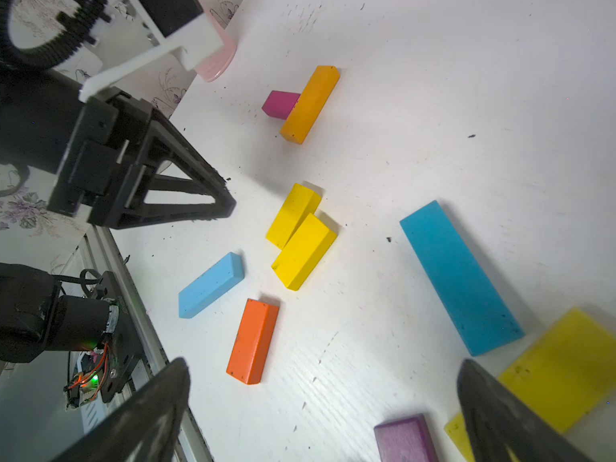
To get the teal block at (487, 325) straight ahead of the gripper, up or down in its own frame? down
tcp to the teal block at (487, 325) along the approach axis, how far 5 centimeters
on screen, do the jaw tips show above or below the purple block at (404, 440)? above
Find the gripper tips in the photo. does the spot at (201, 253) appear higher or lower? higher
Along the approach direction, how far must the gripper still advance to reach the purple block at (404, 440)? 2 centimeters
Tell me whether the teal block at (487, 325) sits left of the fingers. nope
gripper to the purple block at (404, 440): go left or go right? right
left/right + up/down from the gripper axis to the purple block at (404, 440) right by 5 centimeters, down by 8 centimeters
